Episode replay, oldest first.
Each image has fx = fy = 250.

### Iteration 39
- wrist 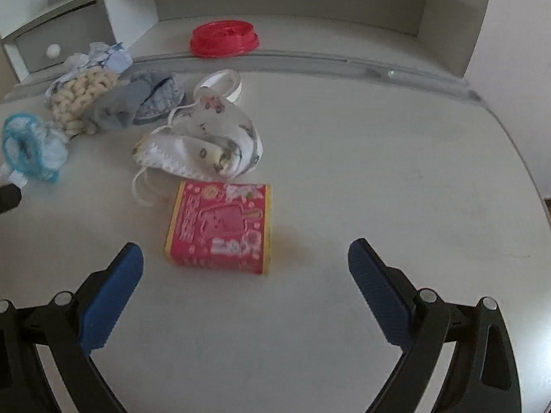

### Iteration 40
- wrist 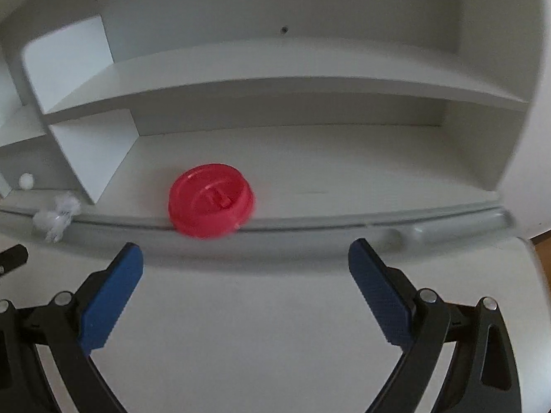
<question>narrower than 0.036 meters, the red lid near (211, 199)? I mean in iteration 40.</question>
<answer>no</answer>
